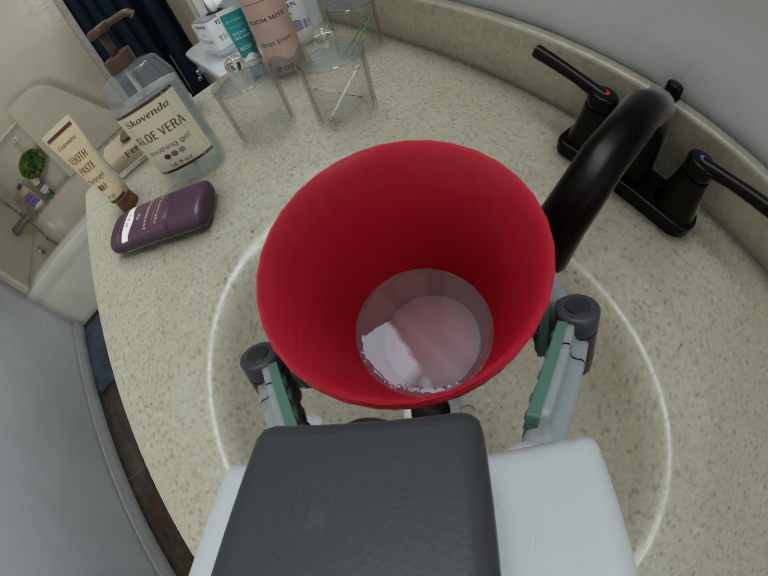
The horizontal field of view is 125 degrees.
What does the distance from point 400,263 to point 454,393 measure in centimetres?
11.4

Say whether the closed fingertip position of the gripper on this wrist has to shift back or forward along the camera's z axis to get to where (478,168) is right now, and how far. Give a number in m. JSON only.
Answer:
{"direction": "back", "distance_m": 0.034}

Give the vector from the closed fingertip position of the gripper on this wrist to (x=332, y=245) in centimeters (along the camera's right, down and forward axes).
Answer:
(-3.8, -2.0, -0.1)

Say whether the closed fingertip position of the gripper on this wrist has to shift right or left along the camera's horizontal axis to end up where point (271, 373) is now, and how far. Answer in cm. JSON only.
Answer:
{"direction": "left", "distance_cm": 5.2}

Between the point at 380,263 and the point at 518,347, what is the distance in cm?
10.9

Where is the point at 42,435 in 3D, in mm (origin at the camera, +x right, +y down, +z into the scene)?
(-1255, 542, 770)

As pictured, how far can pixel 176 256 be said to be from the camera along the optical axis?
335 millimetres

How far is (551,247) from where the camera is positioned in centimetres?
9.7

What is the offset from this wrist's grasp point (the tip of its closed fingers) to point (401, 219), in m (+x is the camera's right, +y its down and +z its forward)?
(-0.006, -0.034, 0.008)

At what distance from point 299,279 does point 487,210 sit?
3.22 inches

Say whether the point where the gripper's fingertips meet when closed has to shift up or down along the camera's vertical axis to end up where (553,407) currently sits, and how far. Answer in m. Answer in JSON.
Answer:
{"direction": "down", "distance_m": 0.028}

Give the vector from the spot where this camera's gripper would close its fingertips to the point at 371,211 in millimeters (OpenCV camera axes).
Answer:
(-20, -36, 0)

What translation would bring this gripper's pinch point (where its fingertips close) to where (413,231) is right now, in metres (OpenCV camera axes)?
(0.000, -0.029, 0.015)

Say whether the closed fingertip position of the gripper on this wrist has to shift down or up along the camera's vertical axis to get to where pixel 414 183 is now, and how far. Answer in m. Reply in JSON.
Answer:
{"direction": "up", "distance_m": 0.046}

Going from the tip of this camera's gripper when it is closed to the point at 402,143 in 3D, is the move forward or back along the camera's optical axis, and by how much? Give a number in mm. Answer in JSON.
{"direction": "back", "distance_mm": 28}

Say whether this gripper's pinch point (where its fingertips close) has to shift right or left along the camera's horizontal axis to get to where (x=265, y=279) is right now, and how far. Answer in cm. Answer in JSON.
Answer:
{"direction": "left", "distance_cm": 5.6}

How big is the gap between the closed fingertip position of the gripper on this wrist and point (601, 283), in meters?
0.186

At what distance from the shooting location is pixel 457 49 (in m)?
0.383

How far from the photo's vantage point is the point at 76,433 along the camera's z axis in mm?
954

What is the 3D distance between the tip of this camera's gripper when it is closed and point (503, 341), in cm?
4.5
